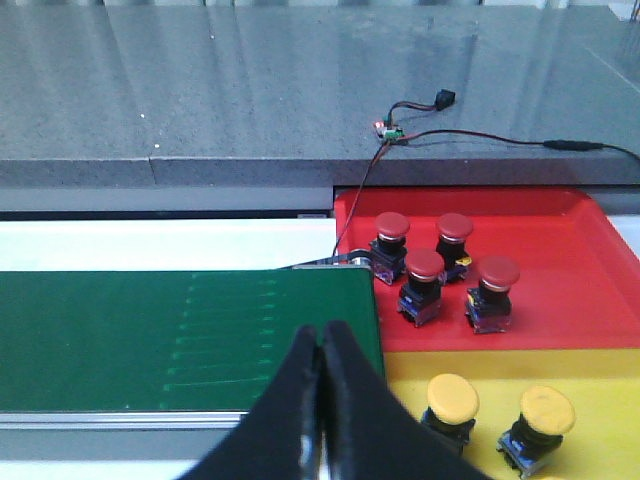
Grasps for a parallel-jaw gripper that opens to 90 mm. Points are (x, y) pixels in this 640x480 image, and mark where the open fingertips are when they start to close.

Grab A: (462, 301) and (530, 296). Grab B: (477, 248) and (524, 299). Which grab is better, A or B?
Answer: A

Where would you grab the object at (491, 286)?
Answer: [[462, 282], [523, 300]]

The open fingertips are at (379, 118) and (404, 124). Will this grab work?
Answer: Yes

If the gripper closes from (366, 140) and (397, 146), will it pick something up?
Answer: No

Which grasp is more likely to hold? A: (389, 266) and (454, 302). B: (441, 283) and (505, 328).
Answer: A

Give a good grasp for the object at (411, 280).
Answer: [[391, 277], [451, 288]]

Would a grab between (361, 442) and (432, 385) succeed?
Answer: No

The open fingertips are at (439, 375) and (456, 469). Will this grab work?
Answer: Yes

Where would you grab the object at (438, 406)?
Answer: [[409, 403], [487, 434]]

